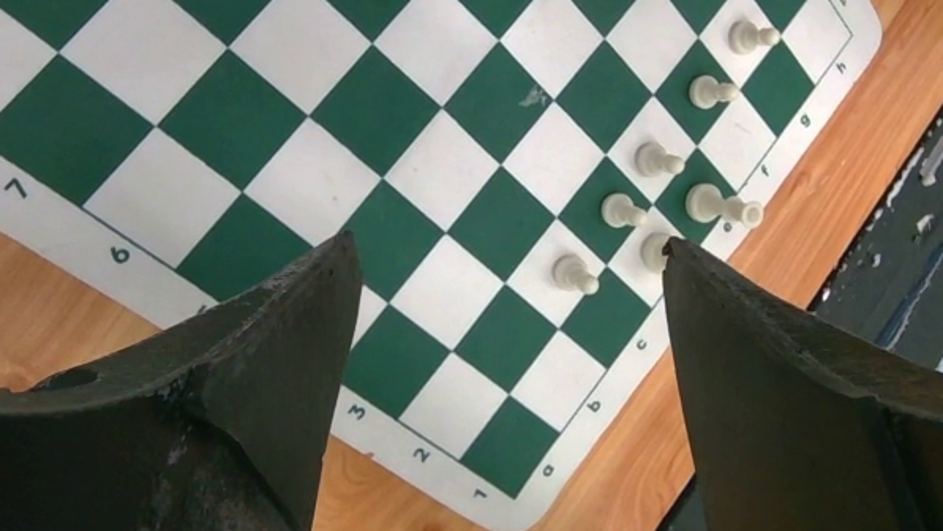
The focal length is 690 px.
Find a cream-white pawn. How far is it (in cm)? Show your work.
Pixel: (708, 204)
Opposite edges: (688, 200), (763, 210)
Span in the image = sqrt((763 - 688)**2 + (210 - 200)**2) = 76 px
Actual span ~ 3.7 cm
Distance = focal length * actual span / span in the image = 690 * 3.7 / 76 = 33.6 cm
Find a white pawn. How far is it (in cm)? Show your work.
Pixel: (713, 92)
Opposite edges: (689, 92), (740, 92)
Span in the image = 740 - 689 = 51 px
Actual span ~ 2.4 cm
Distance = focal length * actual span / span in the image = 690 * 2.4 / 51 = 32.5 cm
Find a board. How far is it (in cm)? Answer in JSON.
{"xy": [247, 21], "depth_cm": 24.5}
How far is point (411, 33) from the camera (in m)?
0.270
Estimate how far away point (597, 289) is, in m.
0.323
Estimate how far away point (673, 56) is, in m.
0.323
